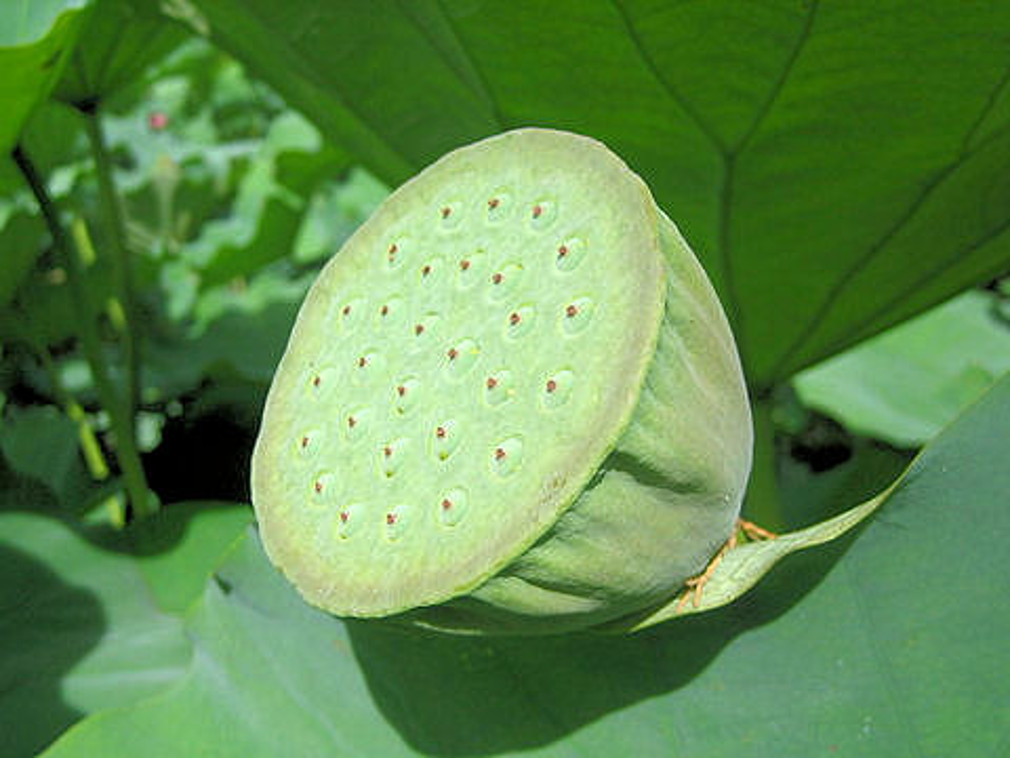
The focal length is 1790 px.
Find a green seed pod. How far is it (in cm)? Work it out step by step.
Pixel: (506, 403)
Endpoints: (346, 613), (653, 201)
Apparent span = sqrt((653 - 346)^2 + (613 - 201)^2) = 514 px
Real span ≈ 9.8 cm
Distance = focal length * real span / apparent span = 1790 * 9.8 / 514 = 34.1 cm
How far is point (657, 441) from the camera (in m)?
0.33
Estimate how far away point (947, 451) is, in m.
0.36
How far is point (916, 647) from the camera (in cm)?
36.0
